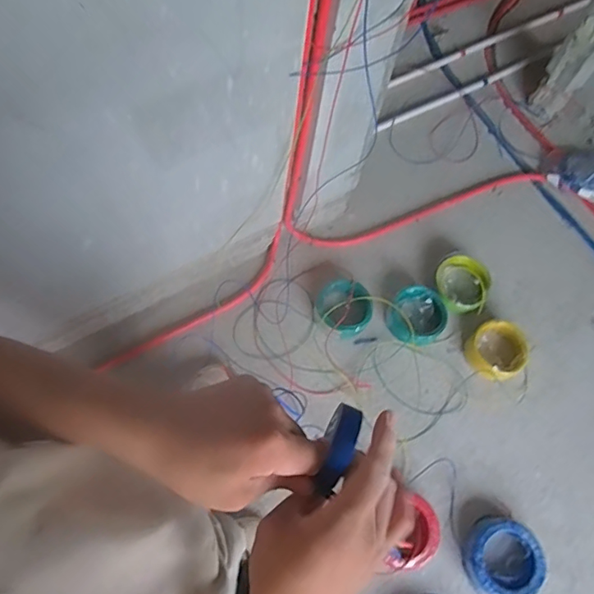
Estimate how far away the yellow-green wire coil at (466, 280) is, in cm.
166.5
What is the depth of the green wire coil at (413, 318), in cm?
160.5
